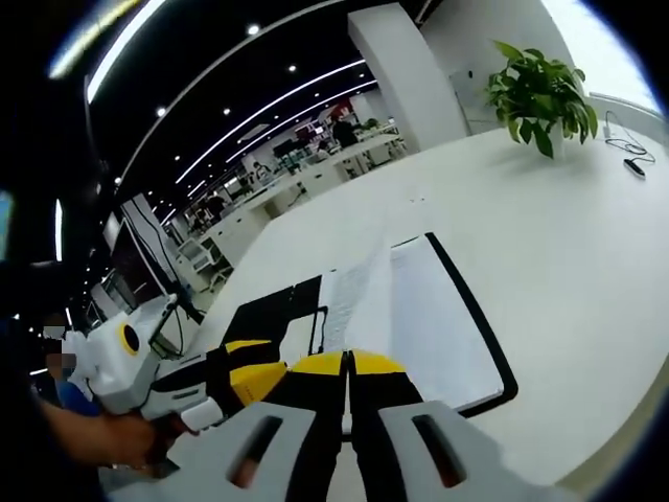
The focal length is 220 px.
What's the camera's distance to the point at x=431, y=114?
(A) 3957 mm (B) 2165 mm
(B)
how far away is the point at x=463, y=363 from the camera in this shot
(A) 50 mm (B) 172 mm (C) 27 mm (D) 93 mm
(B)
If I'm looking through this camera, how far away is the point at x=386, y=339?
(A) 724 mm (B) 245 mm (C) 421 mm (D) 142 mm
(B)
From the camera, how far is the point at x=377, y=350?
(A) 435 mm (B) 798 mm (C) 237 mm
(C)
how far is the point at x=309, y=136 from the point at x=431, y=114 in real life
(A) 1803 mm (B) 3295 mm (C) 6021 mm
(B)
